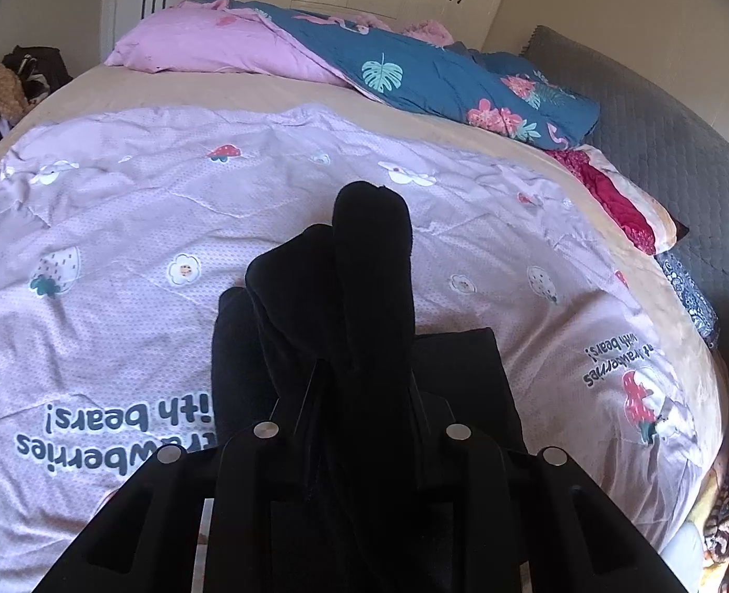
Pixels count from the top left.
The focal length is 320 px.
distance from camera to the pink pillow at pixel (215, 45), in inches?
About 25.6 in.
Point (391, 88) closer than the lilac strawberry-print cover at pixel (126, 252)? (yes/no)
no
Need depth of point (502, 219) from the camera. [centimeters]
About 47.8 cm from the camera.
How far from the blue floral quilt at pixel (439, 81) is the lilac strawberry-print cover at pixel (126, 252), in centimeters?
85.2 cm
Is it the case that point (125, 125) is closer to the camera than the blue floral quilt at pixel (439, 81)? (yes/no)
yes
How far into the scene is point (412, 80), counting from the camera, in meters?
It's roughly 0.721 m from the lens.
